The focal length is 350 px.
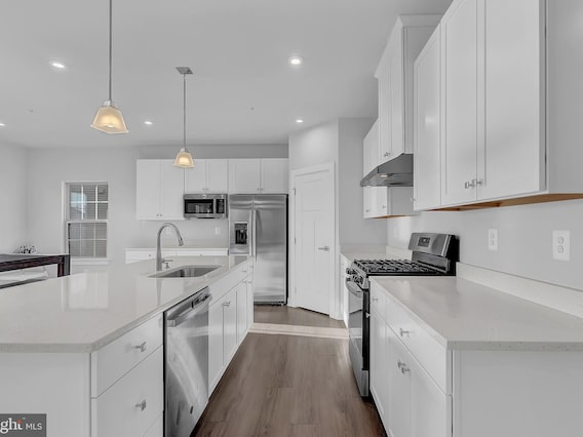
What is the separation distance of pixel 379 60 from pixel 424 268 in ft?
6.07

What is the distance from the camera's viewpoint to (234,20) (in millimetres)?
2468

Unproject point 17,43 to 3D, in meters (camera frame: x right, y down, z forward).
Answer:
(-2.16, -1.39, 2.82)

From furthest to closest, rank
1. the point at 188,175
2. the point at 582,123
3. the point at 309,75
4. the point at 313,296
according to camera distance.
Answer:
1. the point at 188,175
2. the point at 313,296
3. the point at 309,75
4. the point at 582,123

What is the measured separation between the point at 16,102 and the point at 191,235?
3.00m

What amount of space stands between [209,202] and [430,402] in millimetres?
4921

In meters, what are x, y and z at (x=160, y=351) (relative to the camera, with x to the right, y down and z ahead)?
(-0.57, 0.58, 1.53)

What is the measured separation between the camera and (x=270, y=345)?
11.5ft

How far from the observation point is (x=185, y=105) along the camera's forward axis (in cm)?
417

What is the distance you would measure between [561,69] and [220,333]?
2.35m

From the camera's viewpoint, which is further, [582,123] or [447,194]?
[447,194]

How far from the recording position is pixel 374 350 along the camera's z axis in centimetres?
220

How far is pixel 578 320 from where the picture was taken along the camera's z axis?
1.16 m

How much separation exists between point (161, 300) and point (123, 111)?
12.1 feet

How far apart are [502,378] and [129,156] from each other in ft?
21.7

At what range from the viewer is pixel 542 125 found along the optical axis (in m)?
1.01

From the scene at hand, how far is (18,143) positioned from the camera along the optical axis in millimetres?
6150

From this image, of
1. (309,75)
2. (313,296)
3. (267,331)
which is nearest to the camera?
(309,75)

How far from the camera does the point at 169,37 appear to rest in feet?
8.86

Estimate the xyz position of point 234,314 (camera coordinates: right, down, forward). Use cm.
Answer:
(-48, 82, 296)

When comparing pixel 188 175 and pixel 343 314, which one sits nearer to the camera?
pixel 343 314

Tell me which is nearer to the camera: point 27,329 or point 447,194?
point 27,329

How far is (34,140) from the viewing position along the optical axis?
5.93m
